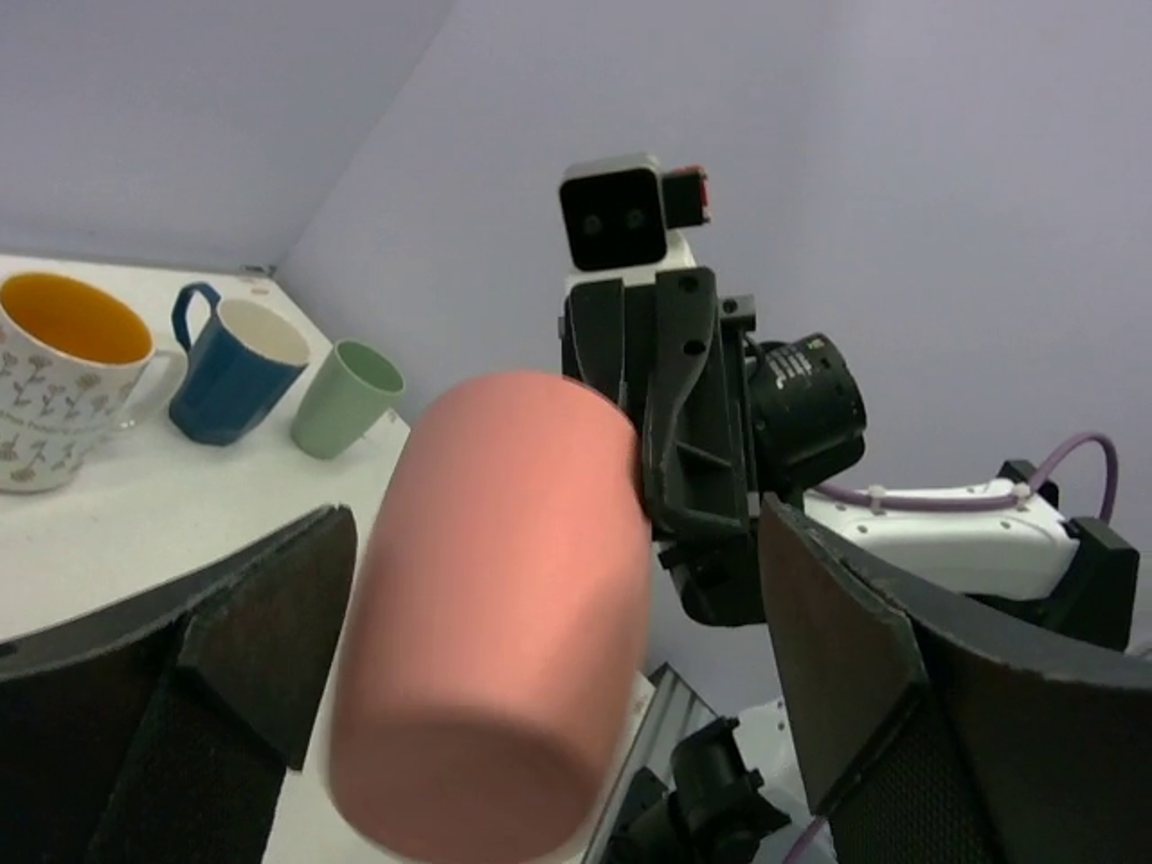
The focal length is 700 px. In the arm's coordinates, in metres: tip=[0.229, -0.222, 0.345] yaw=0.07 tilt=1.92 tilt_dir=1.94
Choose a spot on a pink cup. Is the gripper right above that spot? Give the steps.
Pink cup: at (497, 634)
Spot straight below the gripper: (542, 560)
Gap right in the image ≈ -0.002 m
Gap up in the image ≈ -0.018 m
Image right, in the arm's axes = (cos(yaw), sin(yaw)) = (cos(0.07), sin(0.07)) = (0.998, 0.070)
Image up, in the arm's axes = (-sin(yaw), cos(yaw)) = (-0.070, 0.998)
Move = gap right × image right + gap up × image up = -0.002 × (0.998, 0.070) + (-0.018) × (-0.070, 0.998) = (-0.001, -0.018) m
Target = tip + move = (0.229, -0.222) + (-0.001, -0.018) = (0.228, -0.240) m
Length of the move = √((-0.001)² + (-0.018)²) = 0.018 m
Lined up (within 0.02 m)? 0.018 < 0.02, so yes
